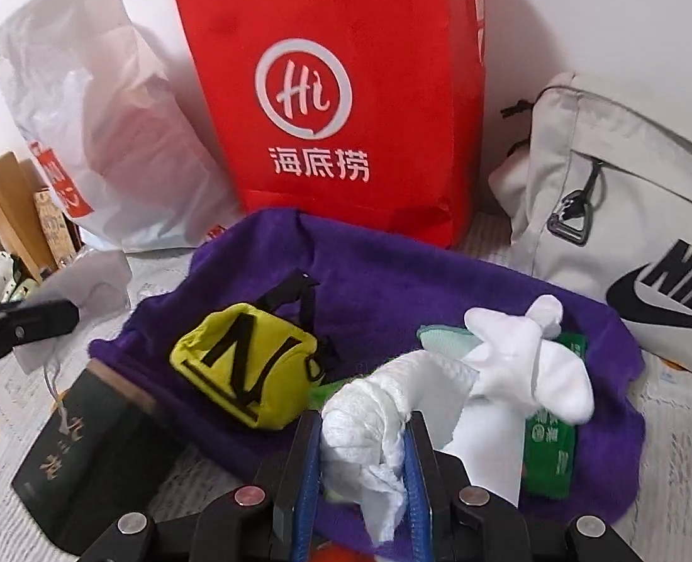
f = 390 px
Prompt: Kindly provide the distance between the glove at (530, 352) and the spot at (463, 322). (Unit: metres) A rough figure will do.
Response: That's roughly 0.10 m.

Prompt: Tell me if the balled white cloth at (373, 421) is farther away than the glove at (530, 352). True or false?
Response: false

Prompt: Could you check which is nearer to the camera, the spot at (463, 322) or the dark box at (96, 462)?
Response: The dark box at (96, 462), by the look of it.

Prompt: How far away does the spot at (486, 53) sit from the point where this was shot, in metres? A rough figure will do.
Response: 0.30 m, roughly.

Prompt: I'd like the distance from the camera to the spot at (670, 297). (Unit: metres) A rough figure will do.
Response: Roughly 0.20 m.

